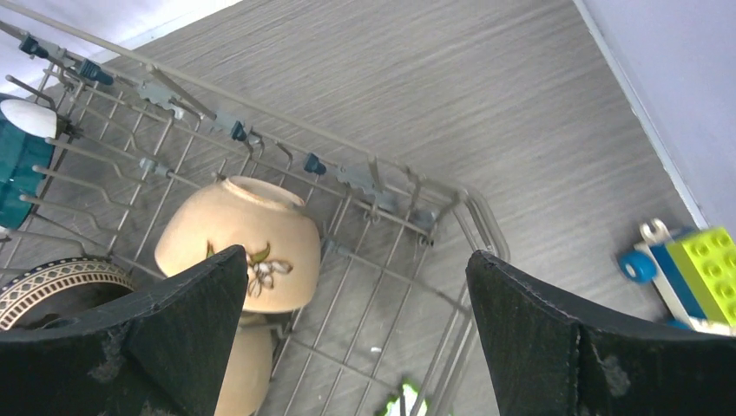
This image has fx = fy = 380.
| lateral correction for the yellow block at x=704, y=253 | right 0.249 meters |
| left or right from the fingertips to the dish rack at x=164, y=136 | left |
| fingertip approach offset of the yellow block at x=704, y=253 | 0.066 meters |
